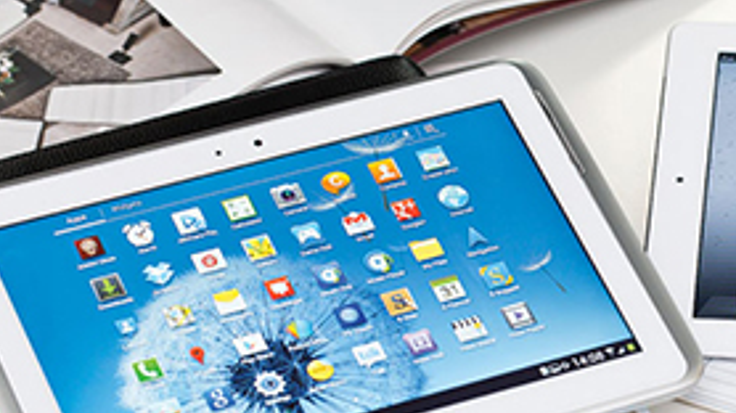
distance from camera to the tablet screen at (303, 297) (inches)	31.2
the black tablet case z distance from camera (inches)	33.9
